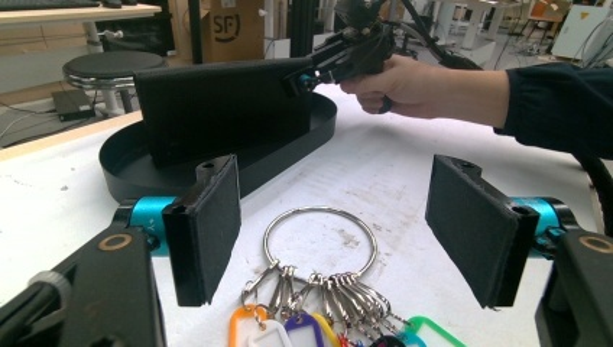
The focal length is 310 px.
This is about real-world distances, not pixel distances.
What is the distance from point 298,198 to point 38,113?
2.265m

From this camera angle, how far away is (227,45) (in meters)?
2.476

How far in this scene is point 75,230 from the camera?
0.243 metres

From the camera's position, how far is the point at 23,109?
6.202 feet

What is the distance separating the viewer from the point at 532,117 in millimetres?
365

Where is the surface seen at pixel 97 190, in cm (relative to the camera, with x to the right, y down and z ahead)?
(-19.3, 1.5, 28.7)

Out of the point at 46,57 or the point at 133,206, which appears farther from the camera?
the point at 46,57

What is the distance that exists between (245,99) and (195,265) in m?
0.292

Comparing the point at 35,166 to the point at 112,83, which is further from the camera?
the point at 112,83

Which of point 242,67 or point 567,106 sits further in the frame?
point 567,106

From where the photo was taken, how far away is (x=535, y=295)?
218 millimetres

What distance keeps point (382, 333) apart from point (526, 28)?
460.2 centimetres

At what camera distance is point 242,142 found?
14.60 inches

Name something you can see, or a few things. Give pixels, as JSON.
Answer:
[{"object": "key ring", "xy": [320, 239]}]

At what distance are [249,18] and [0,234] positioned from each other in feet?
8.460

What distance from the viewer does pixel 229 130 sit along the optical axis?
0.354m

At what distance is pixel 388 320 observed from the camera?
0.193m

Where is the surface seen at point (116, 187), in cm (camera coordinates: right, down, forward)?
(-15.8, 1.1, 25.9)
